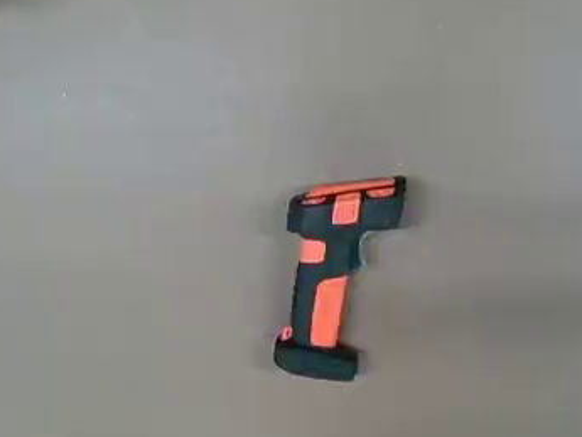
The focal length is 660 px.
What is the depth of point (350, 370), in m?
0.612
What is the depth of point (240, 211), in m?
0.614
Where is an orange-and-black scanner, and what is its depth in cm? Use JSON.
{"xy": [338, 215], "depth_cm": 56.9}
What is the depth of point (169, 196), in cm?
61.3
